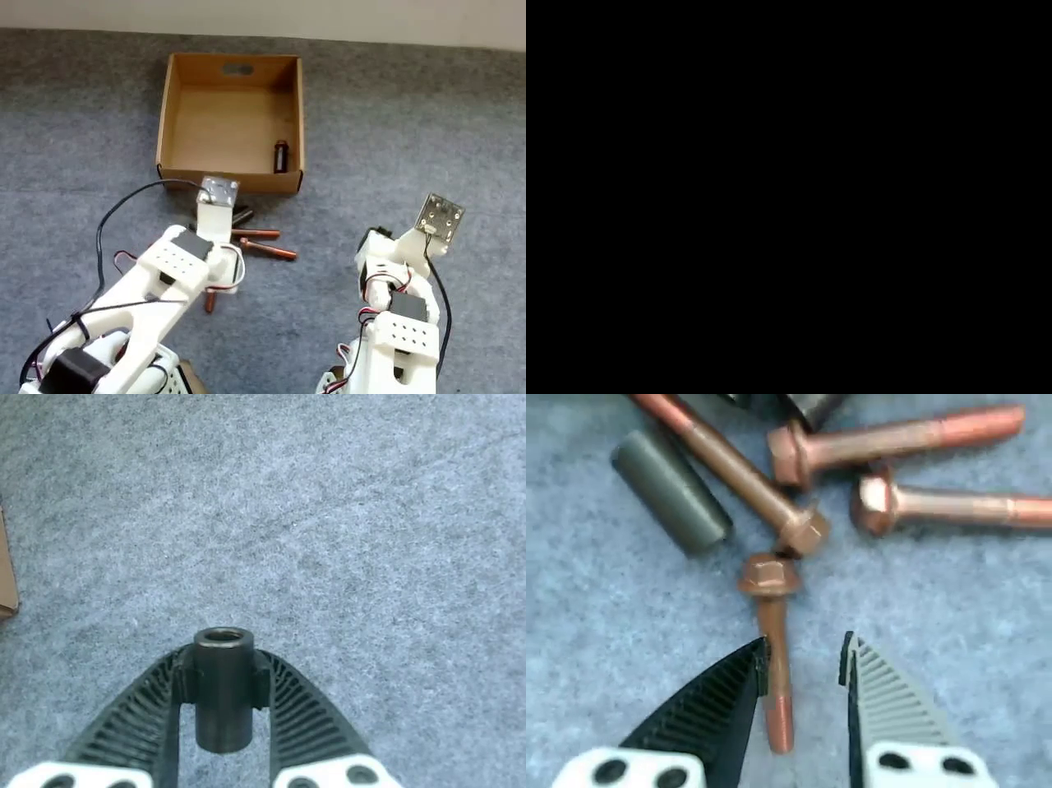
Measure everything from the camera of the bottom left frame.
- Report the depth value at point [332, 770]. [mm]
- around 75 mm
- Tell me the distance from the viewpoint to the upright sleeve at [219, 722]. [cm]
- around 11.8 cm
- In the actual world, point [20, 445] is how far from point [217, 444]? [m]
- around 0.136 m
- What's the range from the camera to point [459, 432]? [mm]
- around 184 mm
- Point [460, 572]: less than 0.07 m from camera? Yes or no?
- no
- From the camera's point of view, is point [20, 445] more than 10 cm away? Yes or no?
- yes
